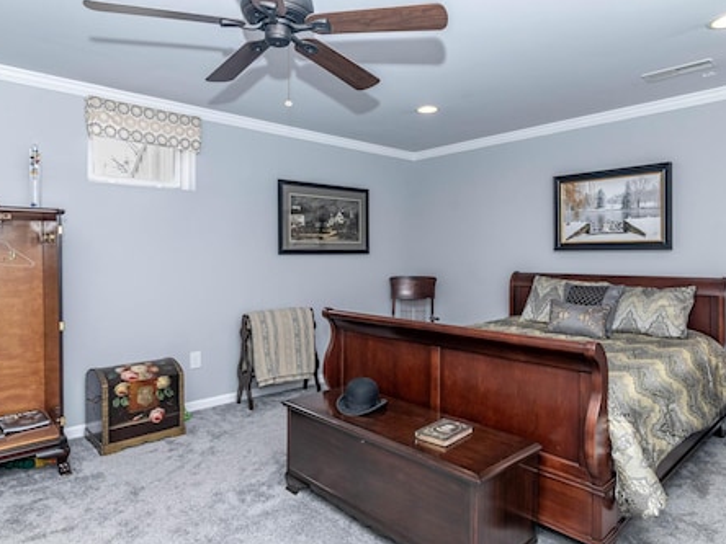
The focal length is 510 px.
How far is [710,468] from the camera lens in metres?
3.05

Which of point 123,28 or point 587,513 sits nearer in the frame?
point 587,513

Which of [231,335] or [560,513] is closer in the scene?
[560,513]

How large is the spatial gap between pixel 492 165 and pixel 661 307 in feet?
6.90

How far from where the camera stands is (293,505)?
266 centimetres

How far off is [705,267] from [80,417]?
4.67 meters

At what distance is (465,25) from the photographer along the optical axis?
100 inches

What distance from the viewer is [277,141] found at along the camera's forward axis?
15.2ft

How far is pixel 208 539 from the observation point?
7.72 ft

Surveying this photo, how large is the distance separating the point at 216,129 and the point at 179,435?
242cm

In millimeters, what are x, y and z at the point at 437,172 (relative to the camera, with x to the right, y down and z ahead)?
(819, -1101, 5515)

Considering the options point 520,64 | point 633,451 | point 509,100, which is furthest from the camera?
point 509,100

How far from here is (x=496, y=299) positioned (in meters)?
5.01

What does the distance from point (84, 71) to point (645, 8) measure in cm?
327

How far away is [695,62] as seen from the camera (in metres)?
3.05

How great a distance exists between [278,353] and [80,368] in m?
1.46

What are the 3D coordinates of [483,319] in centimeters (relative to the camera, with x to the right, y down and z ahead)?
(122, 48, 515)

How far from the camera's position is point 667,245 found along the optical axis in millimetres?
3878

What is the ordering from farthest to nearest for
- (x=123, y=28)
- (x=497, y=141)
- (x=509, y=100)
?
1. (x=497, y=141)
2. (x=509, y=100)
3. (x=123, y=28)

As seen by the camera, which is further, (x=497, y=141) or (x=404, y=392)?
(x=497, y=141)

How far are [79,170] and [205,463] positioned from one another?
219cm

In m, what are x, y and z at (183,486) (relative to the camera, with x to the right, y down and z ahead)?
(-1.00, 1.19, 2.88)

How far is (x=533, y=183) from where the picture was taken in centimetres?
467
